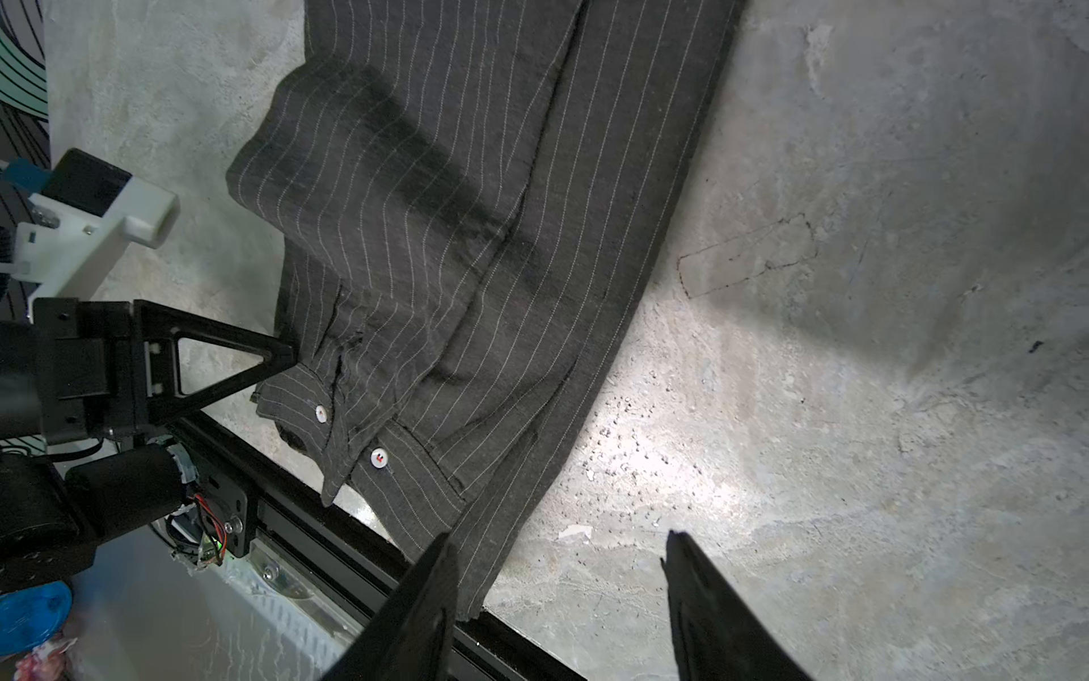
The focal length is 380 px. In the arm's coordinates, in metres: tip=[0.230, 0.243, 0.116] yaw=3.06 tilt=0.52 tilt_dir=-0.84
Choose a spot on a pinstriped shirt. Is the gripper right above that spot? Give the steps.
Pinstriped shirt: at (463, 162)
Going straight down, the gripper lands at: (635, 413)
Offset right in the picture ~ -0.090 m
Offset up in the picture ~ 0.122 m
Picture right, in the arm's axes = (cos(yaw), sin(yaw)) = (cos(3.06), sin(3.06)) = (-0.997, 0.082)
Picture up, in the arm's axes = (-sin(yaw), cos(yaw)) = (-0.082, -0.997)
Move = offset right * picture right + offset up * picture up = -0.090 * (-0.997, 0.082) + 0.122 * (-0.082, -0.997) = (0.080, -0.129) m
New position = tip + move = (0.230, 0.243) + (0.080, -0.129) = (0.310, 0.114) m
Distance to move = sqrt(0.080**2 + (-0.129)**2) = 0.152 m
Lined up (within 0.02 m)? 0.152 >= 0.02, so no
